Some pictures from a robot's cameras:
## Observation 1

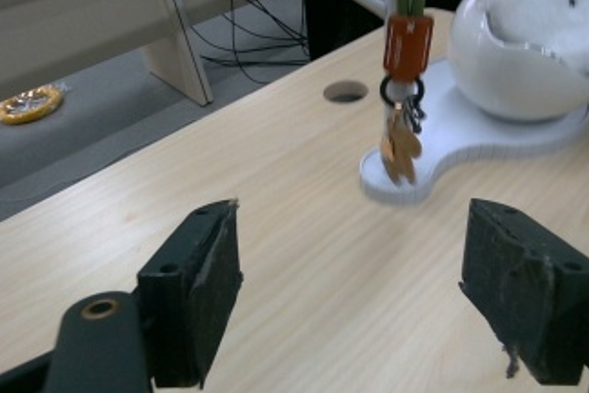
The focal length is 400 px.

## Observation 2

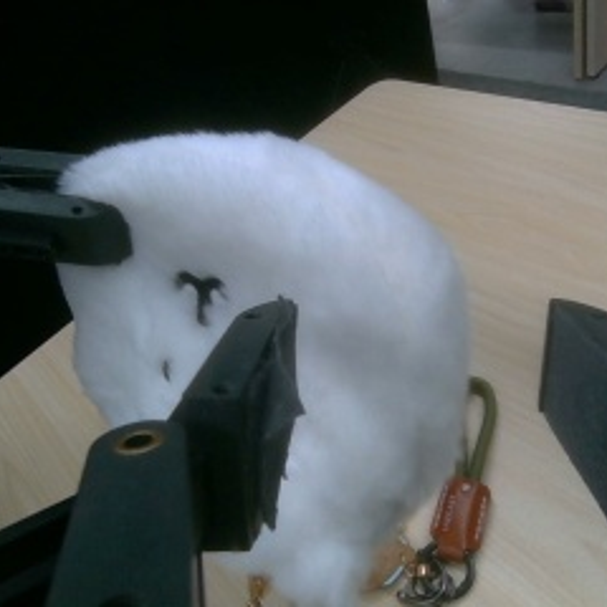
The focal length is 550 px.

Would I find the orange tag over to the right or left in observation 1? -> right
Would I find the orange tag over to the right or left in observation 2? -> right
